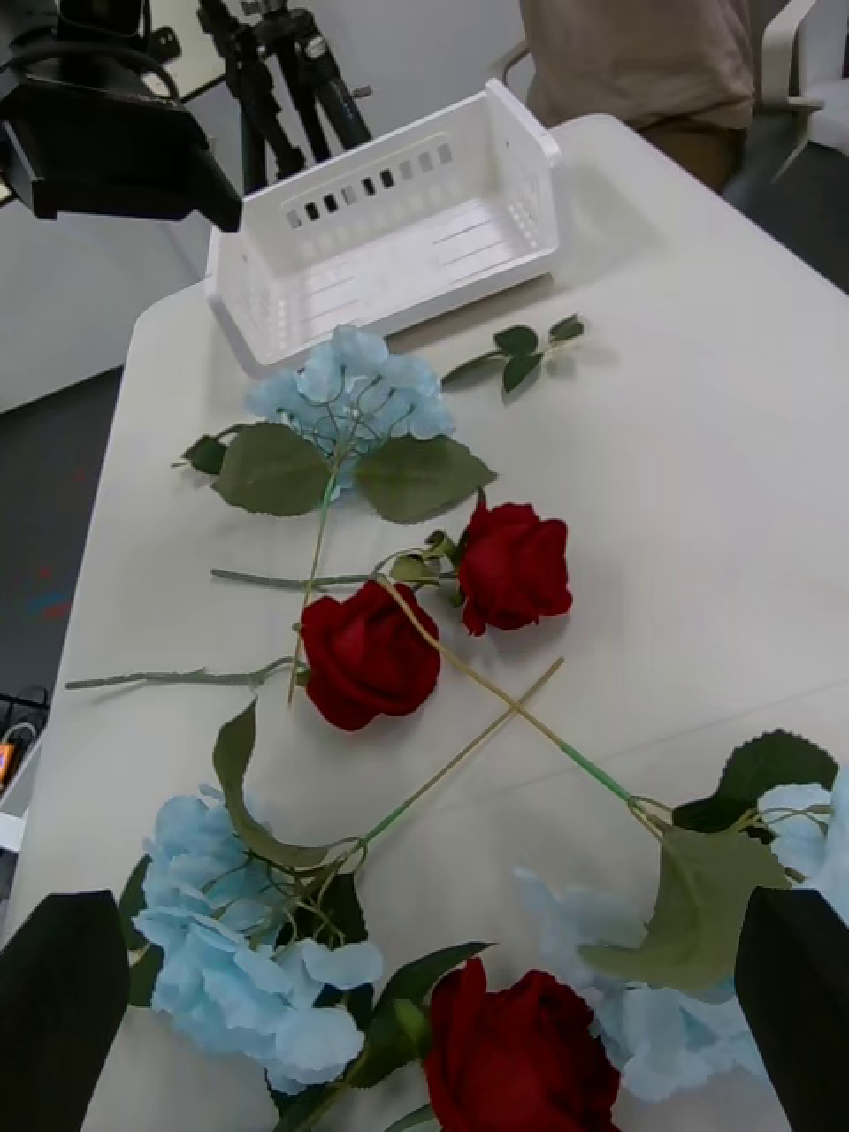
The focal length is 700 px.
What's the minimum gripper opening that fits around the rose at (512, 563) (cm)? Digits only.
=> 6.7
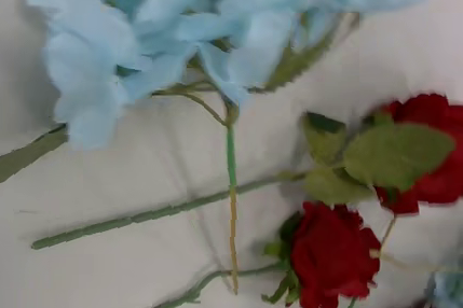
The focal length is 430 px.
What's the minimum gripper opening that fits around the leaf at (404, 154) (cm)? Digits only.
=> 6.0
